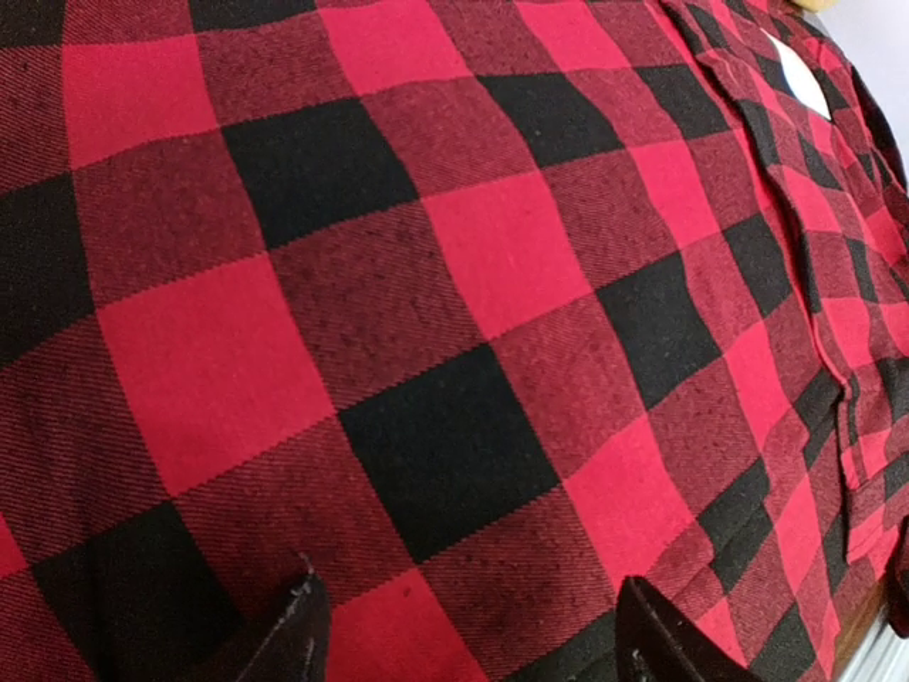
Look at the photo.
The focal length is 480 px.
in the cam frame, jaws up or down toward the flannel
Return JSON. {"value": "up"}
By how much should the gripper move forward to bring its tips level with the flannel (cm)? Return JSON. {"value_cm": 4.9}
